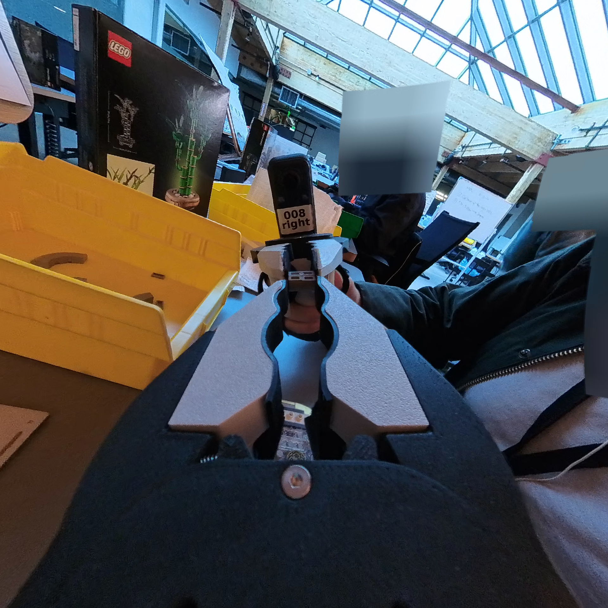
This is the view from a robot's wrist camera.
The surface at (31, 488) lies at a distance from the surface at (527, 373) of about 0.425 metres.
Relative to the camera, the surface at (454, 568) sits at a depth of 0.040 metres.
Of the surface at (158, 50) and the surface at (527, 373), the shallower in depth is the surface at (527, 373).
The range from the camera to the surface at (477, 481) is 0.053 metres.
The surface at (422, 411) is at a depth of 0.067 metres.
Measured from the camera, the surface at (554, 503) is 0.208 metres away.
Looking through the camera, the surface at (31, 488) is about 0.150 metres away.
